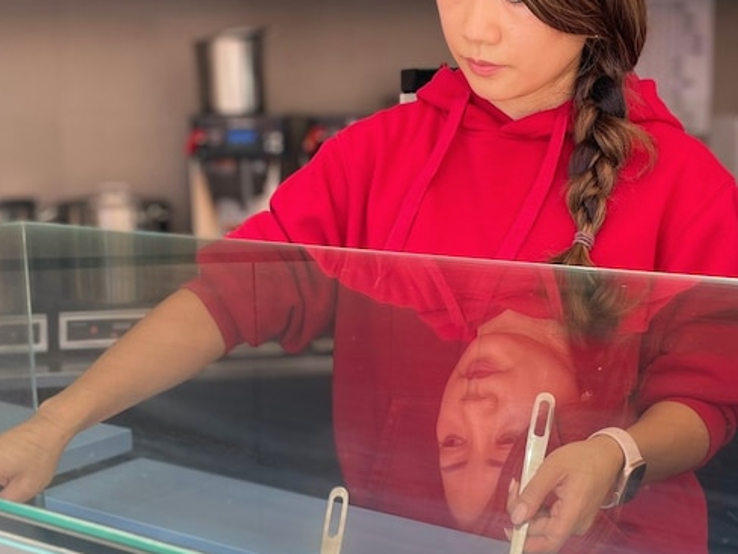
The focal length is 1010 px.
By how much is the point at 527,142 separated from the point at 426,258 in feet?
0.76

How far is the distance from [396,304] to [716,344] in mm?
222

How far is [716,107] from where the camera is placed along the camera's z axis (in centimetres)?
362

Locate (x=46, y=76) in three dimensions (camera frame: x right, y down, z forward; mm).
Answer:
(-1065, -663, 3331)

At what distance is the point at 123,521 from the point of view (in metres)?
0.64

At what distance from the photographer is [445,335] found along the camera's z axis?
2.27 feet

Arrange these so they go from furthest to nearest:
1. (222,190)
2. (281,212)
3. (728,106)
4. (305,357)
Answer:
(728,106) > (222,190) > (281,212) > (305,357)

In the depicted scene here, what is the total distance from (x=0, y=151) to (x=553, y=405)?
3.07 metres

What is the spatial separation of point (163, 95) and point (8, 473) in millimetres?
2864

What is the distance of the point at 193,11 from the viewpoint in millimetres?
3360

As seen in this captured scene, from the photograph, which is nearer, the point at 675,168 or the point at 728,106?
the point at 675,168

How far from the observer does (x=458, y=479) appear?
61 centimetres

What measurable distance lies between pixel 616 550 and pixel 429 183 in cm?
46

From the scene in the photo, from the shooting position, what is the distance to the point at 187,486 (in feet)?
2.33

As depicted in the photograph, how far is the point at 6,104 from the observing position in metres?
3.31

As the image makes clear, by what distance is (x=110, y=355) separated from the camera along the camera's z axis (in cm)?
76

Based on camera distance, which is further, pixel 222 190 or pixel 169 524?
pixel 222 190

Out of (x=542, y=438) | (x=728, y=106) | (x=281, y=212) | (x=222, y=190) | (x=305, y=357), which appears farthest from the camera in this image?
(x=728, y=106)

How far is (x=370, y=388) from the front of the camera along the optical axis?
2.28 feet

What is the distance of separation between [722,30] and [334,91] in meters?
1.42

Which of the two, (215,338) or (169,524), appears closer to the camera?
(169,524)

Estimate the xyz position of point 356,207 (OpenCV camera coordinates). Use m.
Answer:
(-0.01, -0.07, 0.98)

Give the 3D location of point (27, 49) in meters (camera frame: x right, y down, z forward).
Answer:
(-1.12, -0.75, 3.31)
